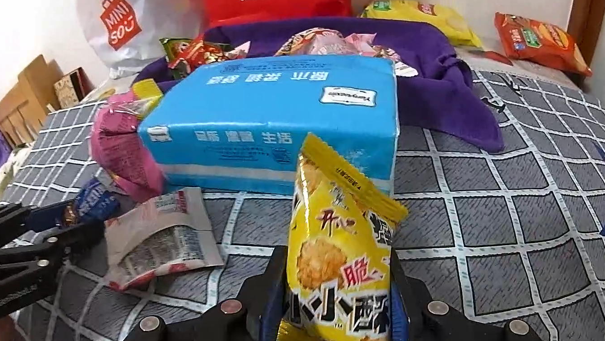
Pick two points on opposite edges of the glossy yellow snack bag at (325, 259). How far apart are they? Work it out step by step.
True span ≈ 3.6 cm
Edge pixels: (288, 255), (388, 266)
Span in the image = √((388 − 288)² + (266 − 255)²) = 101 px
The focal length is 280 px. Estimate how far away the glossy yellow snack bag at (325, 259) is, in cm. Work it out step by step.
Depth = focal length × true span ÷ span in the image = 280 × 3.6 ÷ 101 = 10.0 cm
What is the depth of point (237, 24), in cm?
36.0
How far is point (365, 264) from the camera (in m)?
0.094
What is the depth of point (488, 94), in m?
0.237
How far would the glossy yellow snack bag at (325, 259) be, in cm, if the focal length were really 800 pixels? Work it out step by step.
Depth = focal length × true span ÷ span in the image = 800 × 3.6 ÷ 101 = 28.5 cm
